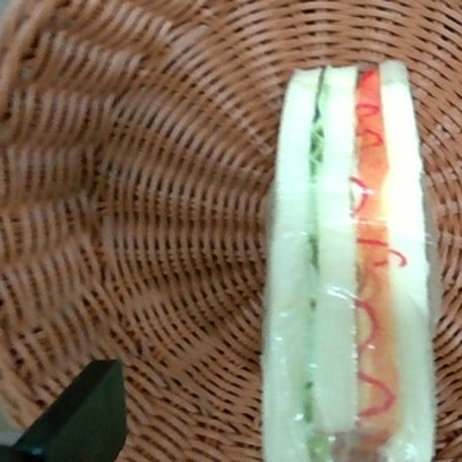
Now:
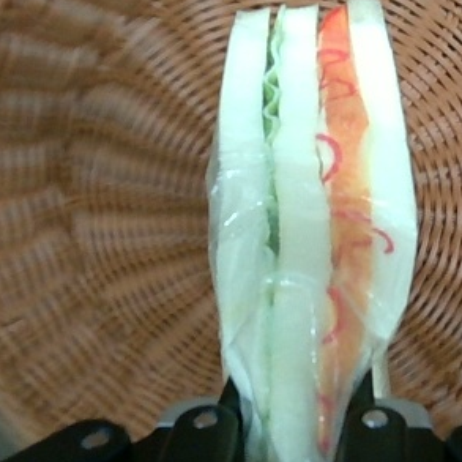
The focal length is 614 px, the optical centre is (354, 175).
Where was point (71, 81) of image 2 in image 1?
[110, 83]
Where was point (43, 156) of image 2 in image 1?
[73, 160]
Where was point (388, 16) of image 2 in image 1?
[441, 41]
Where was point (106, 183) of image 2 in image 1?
[137, 192]
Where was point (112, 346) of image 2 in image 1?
[127, 360]
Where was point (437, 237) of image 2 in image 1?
out of view
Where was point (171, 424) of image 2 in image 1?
on the gripper
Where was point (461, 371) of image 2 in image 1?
out of view
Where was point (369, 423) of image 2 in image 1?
on the gripper
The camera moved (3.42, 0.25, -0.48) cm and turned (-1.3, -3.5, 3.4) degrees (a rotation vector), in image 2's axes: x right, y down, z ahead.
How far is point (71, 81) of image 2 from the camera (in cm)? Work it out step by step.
Same point in image 1: (110, 83)
Lens distortion: small
Without the rotation = (110, 83) rotated by (1.3, 3.5, -3.4) degrees = (146, 84)
Disparity in x = 146 - 71 = 75 px
Pixels from centre = 146 - 354 = -208 px
Depth = (focal length * move right - pixels from centre * move ahead) / disparity = (614 * 3.42 - (-208) * (-0.48)) / 75 = (2099.88 - 99.84) / 75 = 2000.04 / 75 = 26.7 cm
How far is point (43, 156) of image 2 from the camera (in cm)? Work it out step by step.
Same point in image 1: (73, 160)
Lens distortion: small
Without the rotation = (73, 160) rotated by (1.3, 3.5, -3.4) degrees = (116, 162)
Disparity in x = 116 - 43 = 73 px
Pixels from centre = 116 - 354 = -238 px
Depth = (focal length * move right - pixels from centre * move ahead) / disparity = (614 * 3.42 - (-238) * (-0.48)) / 73 = (2099.88 - 114.24) / 73 = 1985.64 / 73 = 27.2 cm
